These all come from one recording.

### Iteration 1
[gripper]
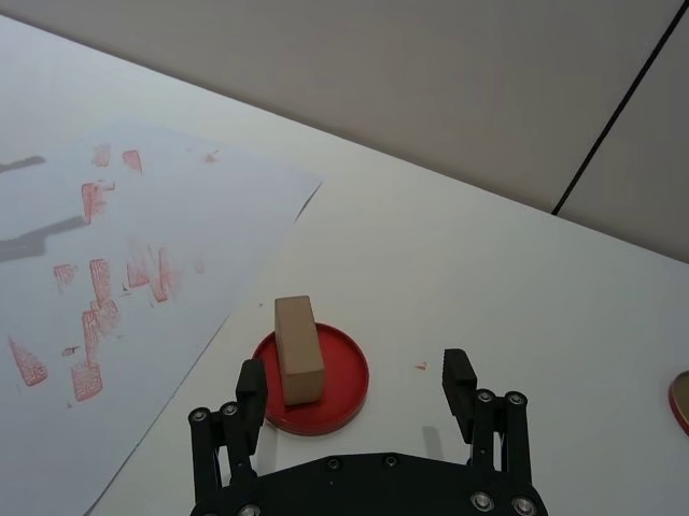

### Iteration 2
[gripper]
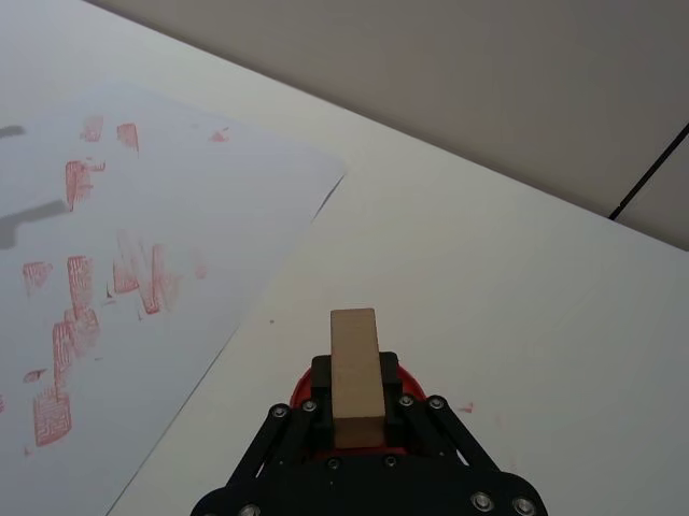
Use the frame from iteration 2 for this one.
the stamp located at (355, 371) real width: 1.7 cm
